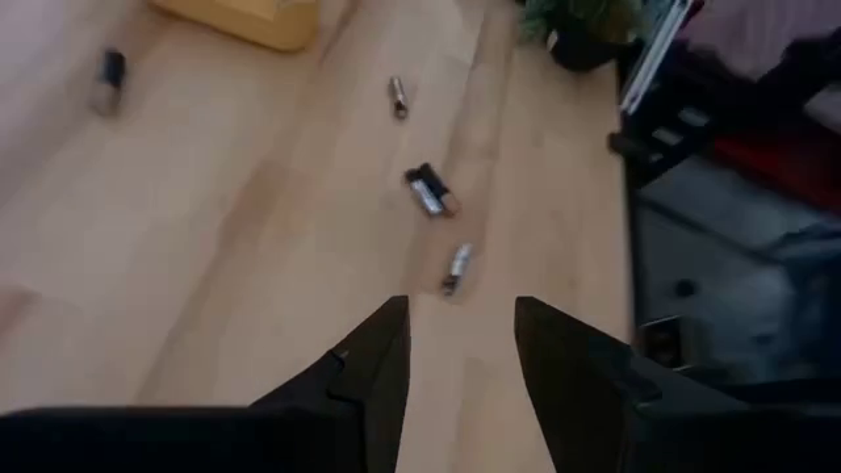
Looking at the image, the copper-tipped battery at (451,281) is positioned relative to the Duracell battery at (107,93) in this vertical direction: down.
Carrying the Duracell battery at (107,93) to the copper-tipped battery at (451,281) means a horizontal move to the right in the frame.
